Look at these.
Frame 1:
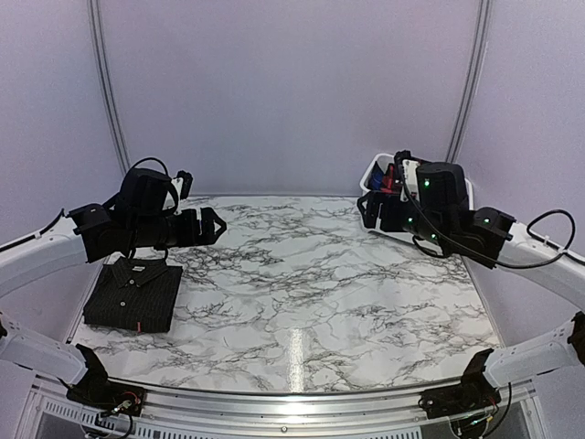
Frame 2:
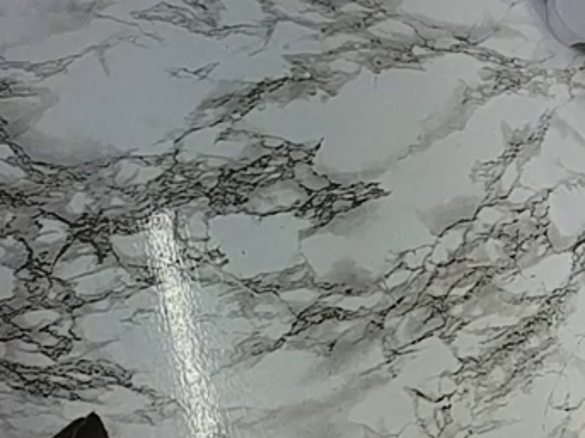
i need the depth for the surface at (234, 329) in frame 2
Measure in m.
0.326 meters
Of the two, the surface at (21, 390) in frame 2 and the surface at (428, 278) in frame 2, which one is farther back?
the surface at (428, 278) in frame 2
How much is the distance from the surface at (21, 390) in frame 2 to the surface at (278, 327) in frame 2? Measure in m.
0.151 meters
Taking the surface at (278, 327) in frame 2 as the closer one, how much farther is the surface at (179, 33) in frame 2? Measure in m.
0.054 meters
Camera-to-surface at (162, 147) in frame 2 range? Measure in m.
0.354 meters
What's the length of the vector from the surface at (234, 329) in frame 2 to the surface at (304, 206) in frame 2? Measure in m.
0.092 meters
